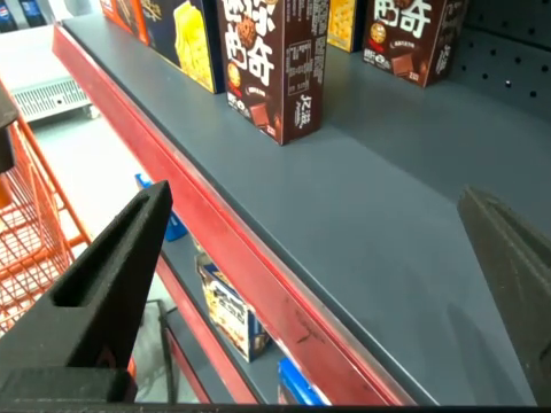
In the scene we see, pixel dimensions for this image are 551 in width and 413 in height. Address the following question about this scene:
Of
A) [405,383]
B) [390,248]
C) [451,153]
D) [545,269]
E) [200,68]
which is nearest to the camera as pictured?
[545,269]

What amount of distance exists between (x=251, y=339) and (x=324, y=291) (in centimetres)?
34.8

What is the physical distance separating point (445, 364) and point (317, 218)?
0.408 ft

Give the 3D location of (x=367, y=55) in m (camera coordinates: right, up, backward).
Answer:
(0.114, 0.185, -0.460)

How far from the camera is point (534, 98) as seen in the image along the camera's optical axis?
373 mm

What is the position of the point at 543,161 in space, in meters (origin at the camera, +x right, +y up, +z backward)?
(0.229, 0.039, -0.313)

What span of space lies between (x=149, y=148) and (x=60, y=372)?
1.097 ft

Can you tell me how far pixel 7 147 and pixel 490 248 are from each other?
567mm

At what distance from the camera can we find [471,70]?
412 mm

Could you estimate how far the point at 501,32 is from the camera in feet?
1.231

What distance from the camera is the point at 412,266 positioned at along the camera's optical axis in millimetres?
246

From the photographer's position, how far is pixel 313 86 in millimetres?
321

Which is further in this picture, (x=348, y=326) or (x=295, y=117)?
(x=295, y=117)

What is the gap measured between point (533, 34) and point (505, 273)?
37.0 centimetres

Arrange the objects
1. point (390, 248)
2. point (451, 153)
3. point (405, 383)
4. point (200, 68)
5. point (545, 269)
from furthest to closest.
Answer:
1. point (200, 68)
2. point (451, 153)
3. point (390, 248)
4. point (405, 383)
5. point (545, 269)

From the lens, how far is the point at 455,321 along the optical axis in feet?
0.716

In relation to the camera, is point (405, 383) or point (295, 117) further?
point (295, 117)

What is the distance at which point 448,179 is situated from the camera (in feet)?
0.986

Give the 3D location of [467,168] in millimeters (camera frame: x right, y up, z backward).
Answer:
(161, 32, -310)

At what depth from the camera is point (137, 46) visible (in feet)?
1.629

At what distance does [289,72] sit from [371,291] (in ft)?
0.590

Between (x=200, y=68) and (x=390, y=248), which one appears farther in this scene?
(x=200, y=68)

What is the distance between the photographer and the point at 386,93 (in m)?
0.402
